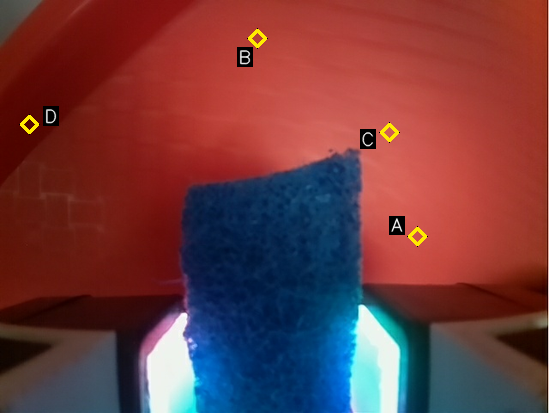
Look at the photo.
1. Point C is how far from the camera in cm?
10.3 cm
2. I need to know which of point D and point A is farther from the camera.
Point A
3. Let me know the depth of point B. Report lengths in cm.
9.5 cm
